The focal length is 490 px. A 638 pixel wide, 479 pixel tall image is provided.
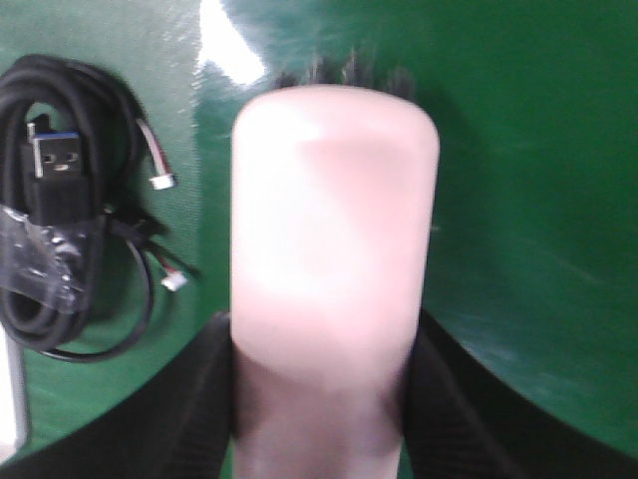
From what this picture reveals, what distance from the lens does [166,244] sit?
0.600 ft

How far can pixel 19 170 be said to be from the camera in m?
0.16

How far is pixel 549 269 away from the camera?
169 mm

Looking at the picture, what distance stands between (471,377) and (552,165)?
3.76 inches

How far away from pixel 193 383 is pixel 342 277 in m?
0.03

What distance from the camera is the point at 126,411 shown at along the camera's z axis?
3.22 inches

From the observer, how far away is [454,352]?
3.83 inches

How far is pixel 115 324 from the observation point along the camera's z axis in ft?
0.64

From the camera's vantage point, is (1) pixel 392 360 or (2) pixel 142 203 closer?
(1) pixel 392 360

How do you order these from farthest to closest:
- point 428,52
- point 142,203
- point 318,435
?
1. point 142,203
2. point 428,52
3. point 318,435

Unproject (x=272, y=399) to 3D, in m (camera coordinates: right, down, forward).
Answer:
(-0.007, 0.028, 0.079)

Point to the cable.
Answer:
(60, 221)

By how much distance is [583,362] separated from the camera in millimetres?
179

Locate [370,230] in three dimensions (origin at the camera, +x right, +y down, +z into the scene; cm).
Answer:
(1.0, 0.1, 9.5)

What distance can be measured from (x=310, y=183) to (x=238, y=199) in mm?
18

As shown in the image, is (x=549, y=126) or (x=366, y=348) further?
(x=549, y=126)

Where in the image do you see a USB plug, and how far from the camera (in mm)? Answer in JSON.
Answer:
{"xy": [55, 161], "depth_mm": 150}

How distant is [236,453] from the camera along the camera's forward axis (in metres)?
0.12
